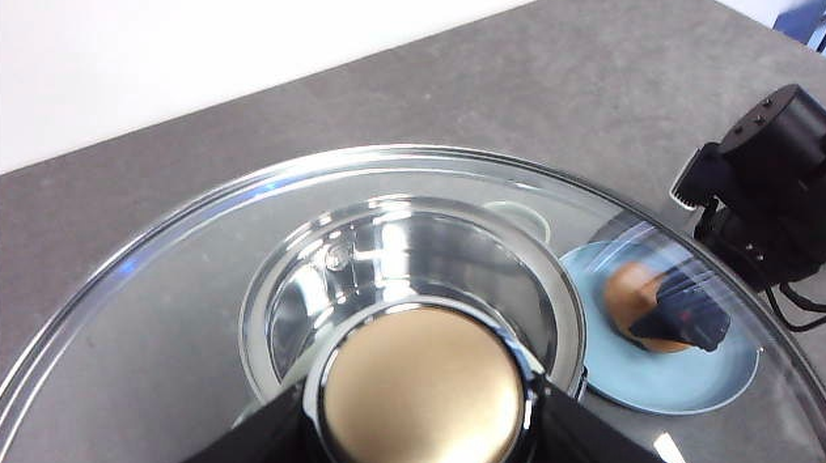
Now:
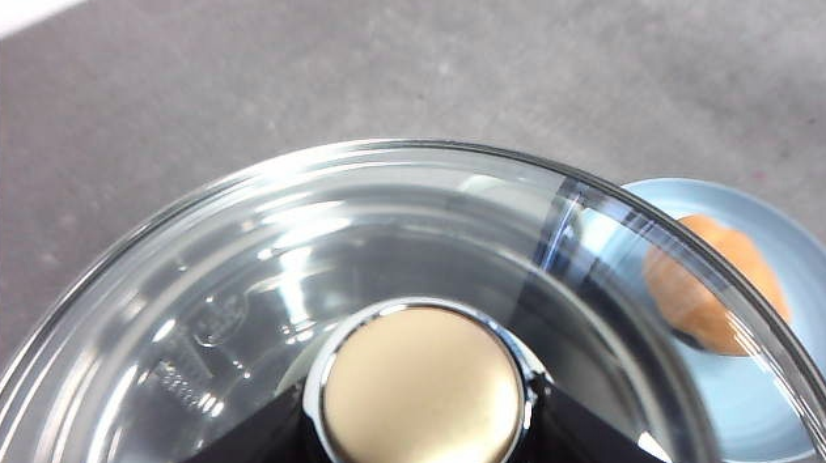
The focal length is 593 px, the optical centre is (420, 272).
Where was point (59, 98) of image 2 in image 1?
[253, 142]
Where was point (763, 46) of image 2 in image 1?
hidden
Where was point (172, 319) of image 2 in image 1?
[327, 215]
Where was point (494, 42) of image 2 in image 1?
[542, 139]
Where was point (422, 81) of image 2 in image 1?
hidden
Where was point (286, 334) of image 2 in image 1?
[373, 235]
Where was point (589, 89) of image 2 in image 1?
[604, 177]
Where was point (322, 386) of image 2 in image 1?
moved
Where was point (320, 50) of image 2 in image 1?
[421, 132]
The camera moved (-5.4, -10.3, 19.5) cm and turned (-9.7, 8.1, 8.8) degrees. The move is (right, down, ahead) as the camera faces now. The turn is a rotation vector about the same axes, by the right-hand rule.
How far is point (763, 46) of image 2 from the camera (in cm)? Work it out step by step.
Same point in image 1: hidden, so can't triangulate
Estimated depth ≈ 54.5 cm
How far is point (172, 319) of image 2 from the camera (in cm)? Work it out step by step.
Same point in image 1: (327, 215)
Lens distortion: small
Without the rotation = (327, 215) rotated by (9.7, -8.1, -8.8) degrees = (218, 130)
Parallax in y = 130 − 319 = -189 px
Pixels from centre = 130 − 272 = -142 px
Depth = (focal length × move down − pixels from centre × move ahead) ÷ parallax = (593 × (-10.3) − (-142) × 19.5) ÷ (-189) = (-6107.9 − (-2769)) ÷ (-189) = -3338.9 ÷ (-189) = 17.7 cm
